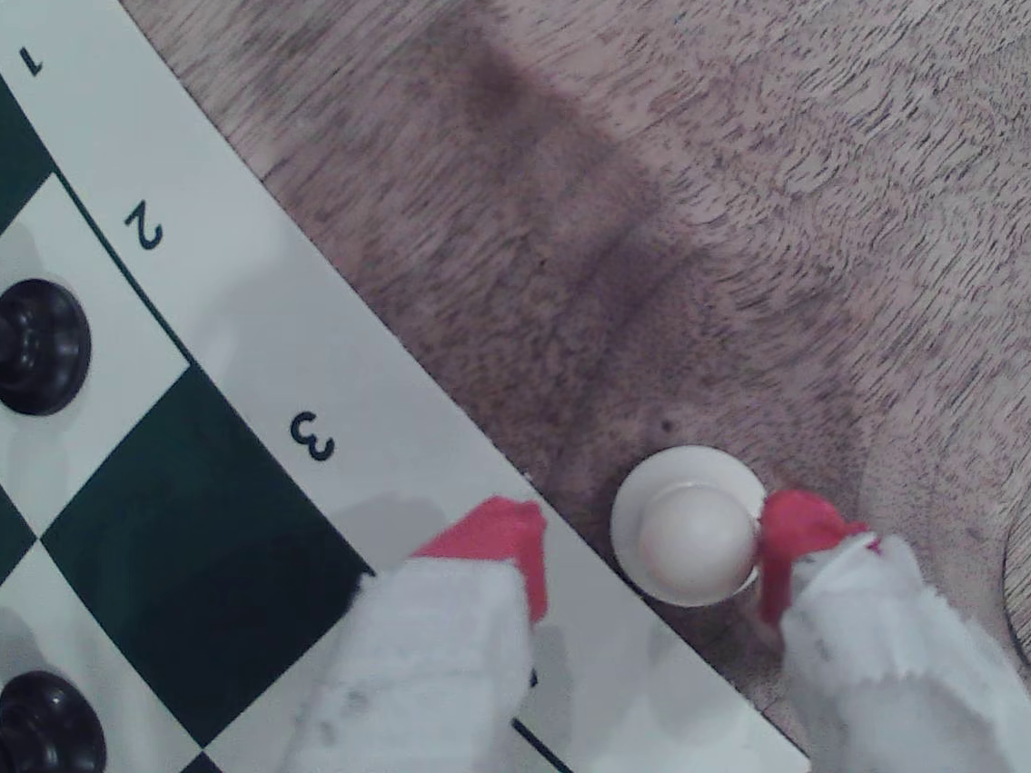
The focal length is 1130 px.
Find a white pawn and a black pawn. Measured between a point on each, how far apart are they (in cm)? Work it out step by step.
White pawn: pixel (691, 495), depth: about 12.4 cm
Black pawn: pixel (19, 338), depth: about 12.3 cm
Gap in the image plane: about 8.8 cm
Depth gap = 12.4 - 12.3 = 0.1 cm
Distance = sqrt(gap in the image plane^2 + depth gap^2) = sqrt(8.8^2 + 0.1^2) = 8.8 cm
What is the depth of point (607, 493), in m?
0.13
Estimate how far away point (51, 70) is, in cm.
13.9
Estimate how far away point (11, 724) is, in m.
0.11
